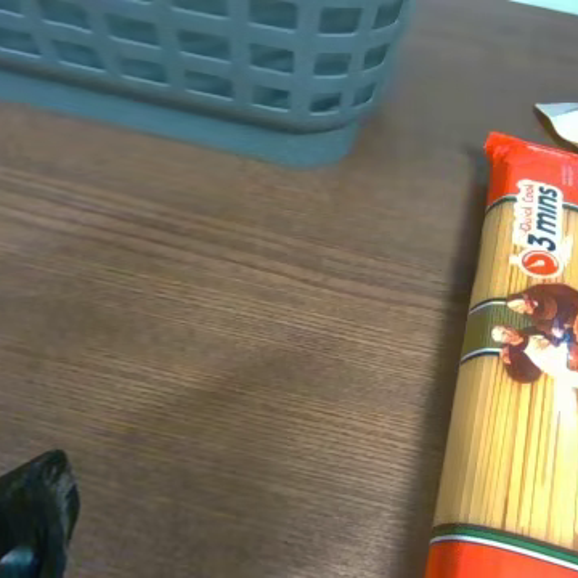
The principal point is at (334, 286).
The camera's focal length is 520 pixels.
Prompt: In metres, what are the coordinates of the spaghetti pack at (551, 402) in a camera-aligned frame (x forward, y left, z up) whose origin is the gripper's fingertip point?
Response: 0.110, -0.086, -0.010

